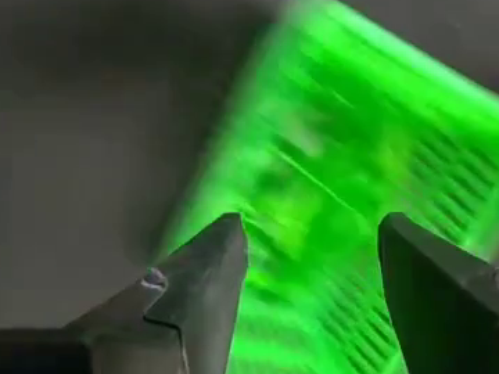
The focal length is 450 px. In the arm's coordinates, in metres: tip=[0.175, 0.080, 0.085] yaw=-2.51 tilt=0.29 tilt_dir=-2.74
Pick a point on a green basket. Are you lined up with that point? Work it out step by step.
Green basket: at (391, 190)
Spot straight below the gripper: (240, 116)
Gap right in the picture ≈ 0.057 m
Gap up in the picture ≈ -0.028 m
Picture right, in the arm's axes = (cos(yaw), sin(yaw)) = (cos(-2.51), sin(-2.51)) = (-0.807, -0.590)
Picture up, in the arm's axes = (-sin(yaw), cos(yaw)) = (0.590, -0.807)
Move = gap right × picture right + gap up × picture up = 0.057 × (-0.807, -0.590) + (-0.028) × (0.590, -0.807) = (-0.063, -0.011) m
Target = tip + move = (0.175, 0.080) + (-0.063, -0.011) = (0.112, 0.069) m
Length of the move = √((-0.063)² + (-0.011)²) = 0.064 m
Lined up (within 0.02 m)? 0.064 ≥ 0.02, so no
